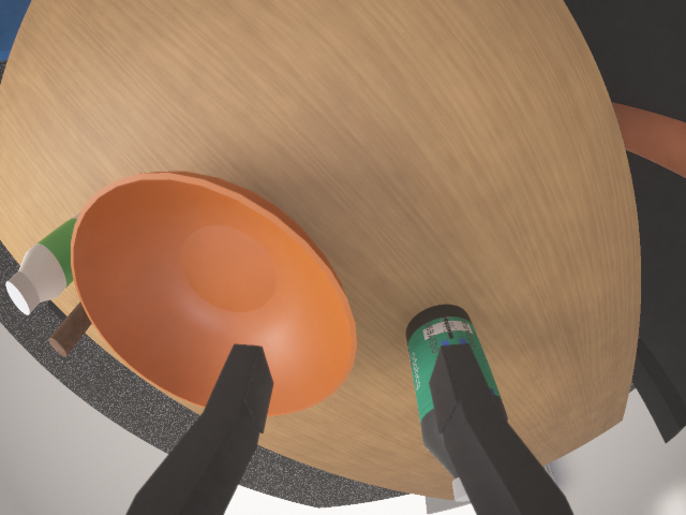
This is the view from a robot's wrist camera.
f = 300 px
Q1. the bottle at pixel (44, 269) or the cylinder at pixel (70, 330) closer to fingers
Options: the cylinder | the bottle
A1. the bottle

Q2. the bowl at pixel (210, 288) or the spot at (576, 379) closer to fingers
Options: the spot at (576, 379) | the bowl at pixel (210, 288)
A2. the bowl at pixel (210, 288)

Q3. the spot at (121, 203) or the spot at (319, 141) closer to fingers
Options: the spot at (121, 203) | the spot at (319, 141)
A3. the spot at (319, 141)

